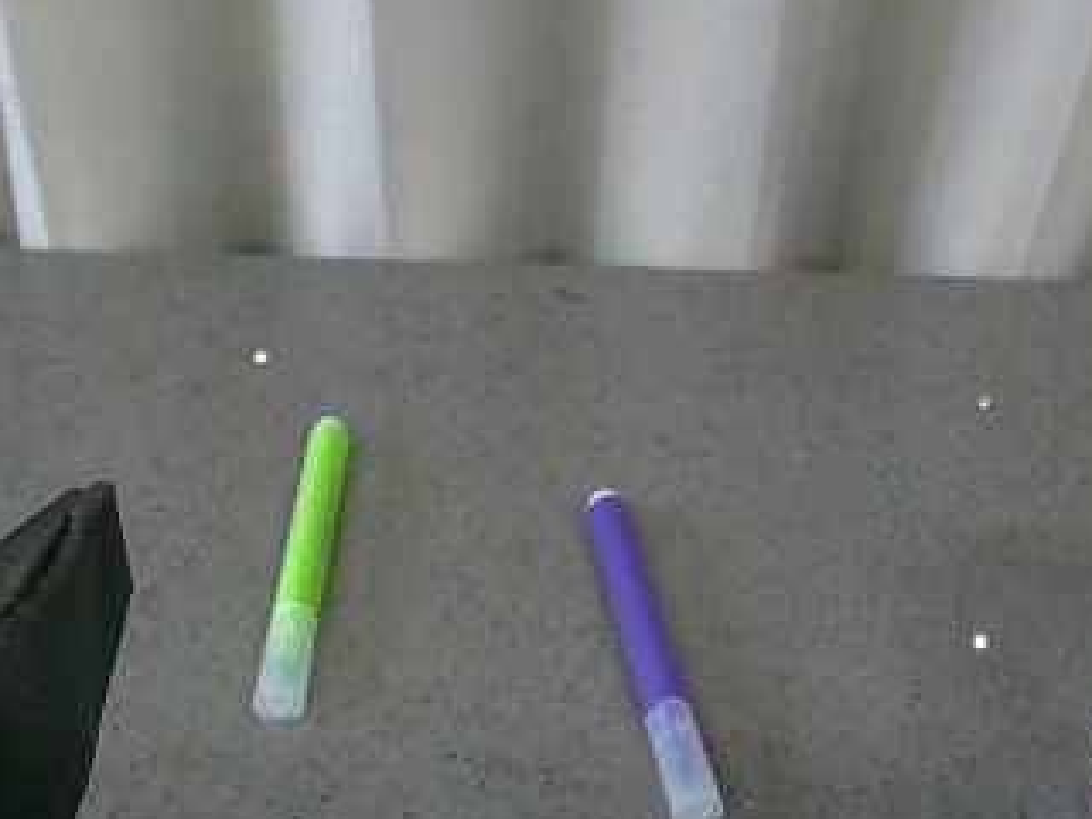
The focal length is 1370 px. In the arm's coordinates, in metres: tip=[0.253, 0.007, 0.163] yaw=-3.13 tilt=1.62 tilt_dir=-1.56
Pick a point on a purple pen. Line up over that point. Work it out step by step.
Purple pen: at (653, 660)
Where the gripper would land: below the image
Offset right in the image: about 0.036 m
Offset up in the image: about 0.253 m
Image right, in the arm's axes = (cos(yaw), sin(yaw)) = (cos(-3.13), sin(-3.13)) = (-1.000, -0.012)
Image up, in the arm's axes = (-sin(yaw), cos(yaw)) = (0.012, -1.000)
Move = offset right * image right + offset up * image up = 0.036 * (-1.000, -0.012) + 0.253 * (0.012, -1.000) = (-0.033, -0.253) m
New position = tip + move = (0.253, 0.007) + (-0.033, -0.253) = (0.220, -0.246) m
Distance to move = sqrt((-0.033)^2 + (-0.253)^2) = 0.255 m
Lined up to begin with (within 0.02 m)? 0.255 >= 0.02, so no
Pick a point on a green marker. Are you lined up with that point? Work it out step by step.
Green marker: at (298, 568)
Where the gripper would land: below the image
Offset right in the image: about -0.085 m
Offset up in the image: about 0.288 m
Image right, in the arm's axes = (cos(yaw), sin(yaw)) = (cos(-3.13), sin(-3.13)) = (-1.000, -0.012)
Image up, in the arm's axes = (-sin(yaw), cos(yaw)) = (0.012, -1.000)
Move = offset right * image right + offset up * image up = -0.085 * (-1.000, -0.012) + 0.288 * (0.012, -1.000) = (0.088, -0.287) m
New position = tip + move = (0.253, 0.007) + (0.088, -0.287) = (0.341, -0.280) m
Distance to move = sqrt(0.088^2 + (-0.287)^2) = 0.300 m
Lined up (within 0.02 m)? 0.300 >= 0.02, so no
